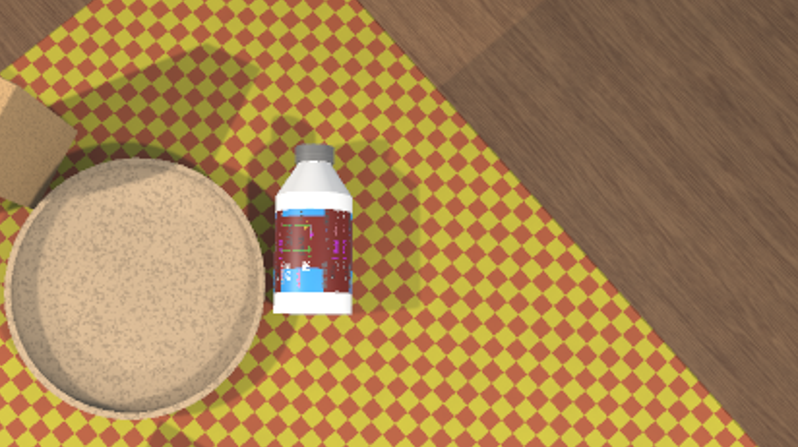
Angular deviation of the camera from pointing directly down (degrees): 8
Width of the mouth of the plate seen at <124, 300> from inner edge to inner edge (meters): 0.189
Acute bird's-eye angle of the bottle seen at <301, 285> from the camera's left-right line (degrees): 90
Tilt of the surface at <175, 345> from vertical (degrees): 90
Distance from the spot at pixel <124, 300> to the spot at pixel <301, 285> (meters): 0.151
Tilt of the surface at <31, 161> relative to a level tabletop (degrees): 90
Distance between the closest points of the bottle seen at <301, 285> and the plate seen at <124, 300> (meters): 0.007
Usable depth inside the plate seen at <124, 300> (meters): 0.022
